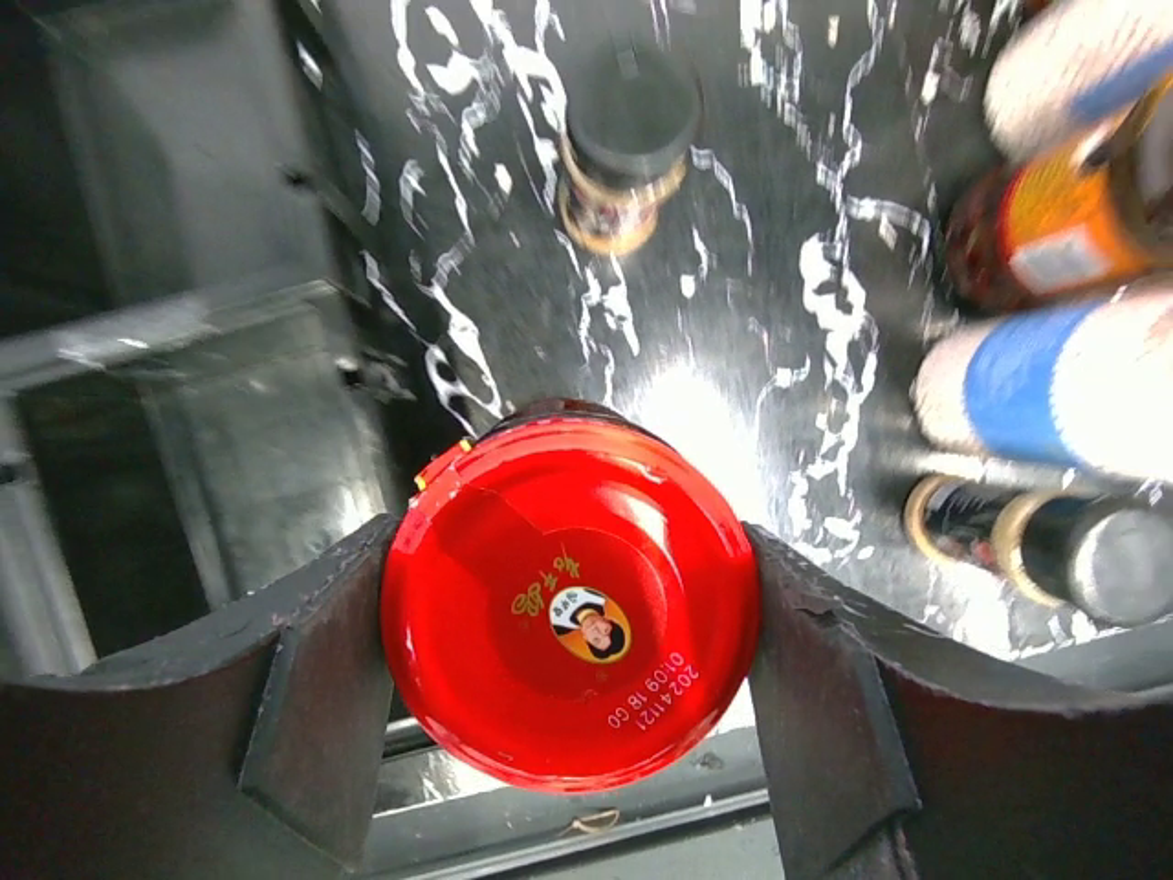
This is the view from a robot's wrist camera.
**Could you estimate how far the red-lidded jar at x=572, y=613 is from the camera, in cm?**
Looks like 11.7cm.

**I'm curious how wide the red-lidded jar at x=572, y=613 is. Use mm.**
Looks like 63mm.

